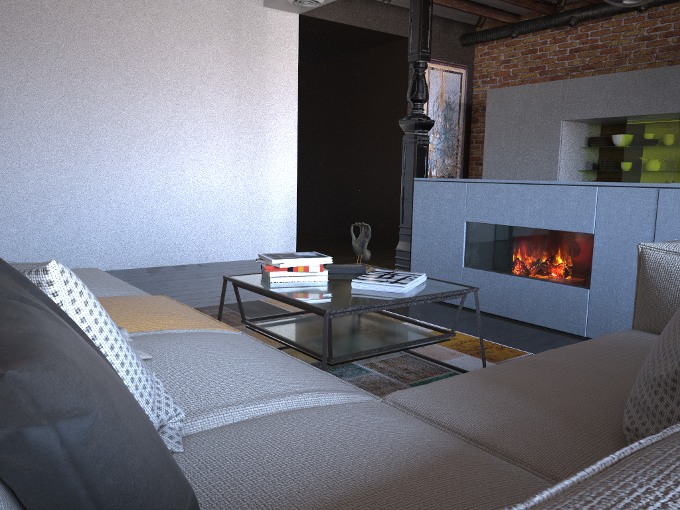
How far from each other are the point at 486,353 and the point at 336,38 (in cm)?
504

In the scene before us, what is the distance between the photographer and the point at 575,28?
6.29 metres

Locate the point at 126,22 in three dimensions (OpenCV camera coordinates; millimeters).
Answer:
(-1764, -1949, 4866)

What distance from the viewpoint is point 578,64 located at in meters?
6.29

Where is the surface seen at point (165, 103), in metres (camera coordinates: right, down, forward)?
(-1.52, -1.35, 5.14)

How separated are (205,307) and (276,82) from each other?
2923 millimetres

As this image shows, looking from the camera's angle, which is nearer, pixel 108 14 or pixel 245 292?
pixel 245 292

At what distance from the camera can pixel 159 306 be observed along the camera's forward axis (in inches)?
78.3

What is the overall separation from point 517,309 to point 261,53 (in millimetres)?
3595

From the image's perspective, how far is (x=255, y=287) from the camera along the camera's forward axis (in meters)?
2.29

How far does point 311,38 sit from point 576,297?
486 centimetres

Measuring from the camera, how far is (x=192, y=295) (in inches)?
160

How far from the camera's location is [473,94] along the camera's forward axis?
7.44m

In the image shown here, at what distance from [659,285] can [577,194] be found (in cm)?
139

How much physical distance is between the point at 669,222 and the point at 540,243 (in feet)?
2.38

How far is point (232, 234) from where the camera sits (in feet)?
18.7

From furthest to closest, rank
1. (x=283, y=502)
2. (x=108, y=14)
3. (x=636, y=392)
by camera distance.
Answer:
1. (x=108, y=14)
2. (x=636, y=392)
3. (x=283, y=502)

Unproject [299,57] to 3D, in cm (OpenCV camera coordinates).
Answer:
(-54, -273, 798)

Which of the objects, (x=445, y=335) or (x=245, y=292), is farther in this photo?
(x=245, y=292)

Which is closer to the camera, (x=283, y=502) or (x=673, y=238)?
(x=283, y=502)

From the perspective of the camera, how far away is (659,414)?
92 cm

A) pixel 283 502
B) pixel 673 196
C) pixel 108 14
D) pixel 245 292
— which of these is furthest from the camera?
pixel 108 14

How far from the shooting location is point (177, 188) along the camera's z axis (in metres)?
5.30
